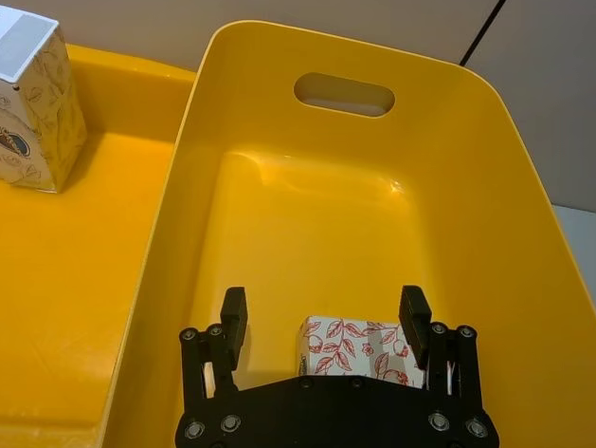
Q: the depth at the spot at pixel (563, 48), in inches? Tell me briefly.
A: Estimated at 10.0 inches.
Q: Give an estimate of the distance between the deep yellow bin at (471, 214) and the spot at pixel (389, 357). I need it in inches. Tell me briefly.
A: Just about 4.7 inches.
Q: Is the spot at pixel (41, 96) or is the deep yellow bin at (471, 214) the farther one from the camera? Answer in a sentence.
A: The deep yellow bin at (471, 214) lies farther out.
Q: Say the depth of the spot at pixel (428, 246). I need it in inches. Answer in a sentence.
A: It's roughly 12.3 inches from the lens.
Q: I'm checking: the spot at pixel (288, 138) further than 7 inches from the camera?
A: Yes.
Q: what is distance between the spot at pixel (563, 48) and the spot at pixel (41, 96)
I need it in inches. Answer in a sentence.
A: I get 13.4 inches.
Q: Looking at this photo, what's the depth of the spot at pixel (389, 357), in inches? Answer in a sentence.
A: It's 9.0 inches away.
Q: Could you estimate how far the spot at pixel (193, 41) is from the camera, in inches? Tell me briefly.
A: Roughly 10.5 inches from the viewpoint.
